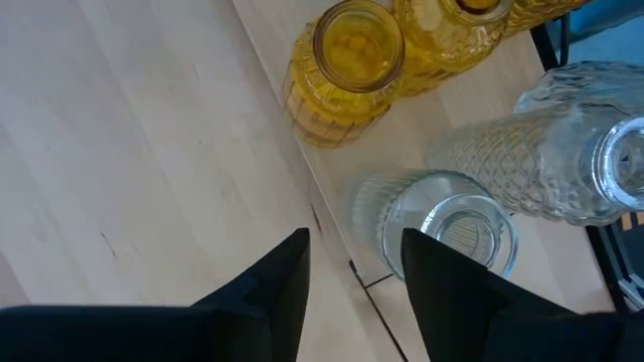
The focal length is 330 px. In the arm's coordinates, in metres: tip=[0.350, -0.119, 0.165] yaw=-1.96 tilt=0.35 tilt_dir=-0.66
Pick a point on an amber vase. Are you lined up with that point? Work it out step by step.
Amber vase: at (346, 65)
Where the gripper would land: (318, 203)
Error right in the image: about 0.000 m
Error up in the image: about 0.066 m
Image right, in the arm's axes = (cos(yaw), sin(yaw)) = (cos(-1.96), sin(-1.96)) = (-0.379, -0.925)
Image up, in the arm's axes = (-sin(yaw), cos(yaw)) = (0.925, -0.379)
Move = error right * image right + error up * image up = 0.000 * (-0.379, -0.925) + 0.066 * (0.925, -0.379) = (0.061, -0.025) m
Goal = tip + move = (0.350, -0.119) + (0.061, -0.025) = (0.411, -0.144) m
Distance to move = sqrt(0.061^2 + (-0.025)^2) = 0.066 m
Lined up (within 0.02 m)? 0.066 >= 0.02, so no
